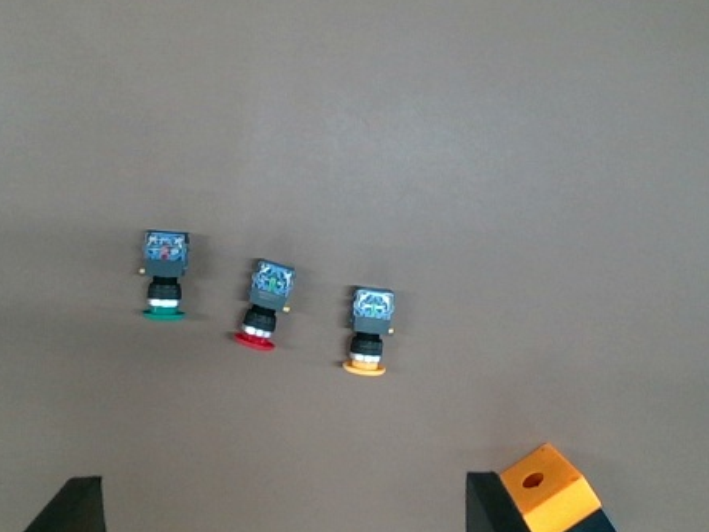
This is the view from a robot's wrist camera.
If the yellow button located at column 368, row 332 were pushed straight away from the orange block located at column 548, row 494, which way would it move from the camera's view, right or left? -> left
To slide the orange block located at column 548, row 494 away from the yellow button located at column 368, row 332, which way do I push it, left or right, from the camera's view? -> right
